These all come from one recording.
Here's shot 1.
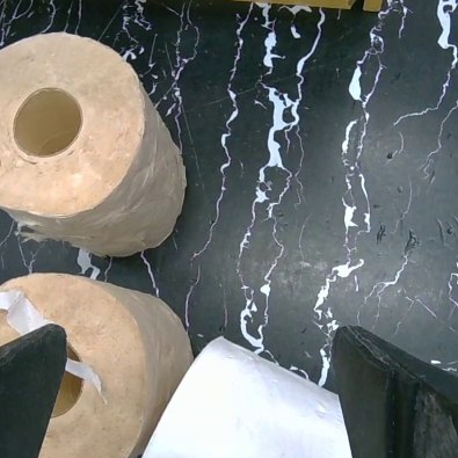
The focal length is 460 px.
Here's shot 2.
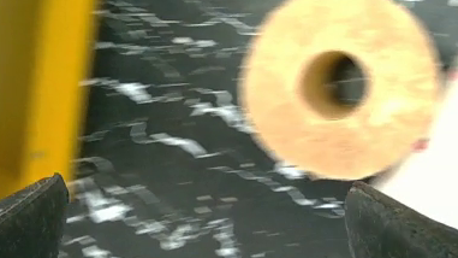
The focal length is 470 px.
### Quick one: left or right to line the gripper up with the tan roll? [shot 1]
left

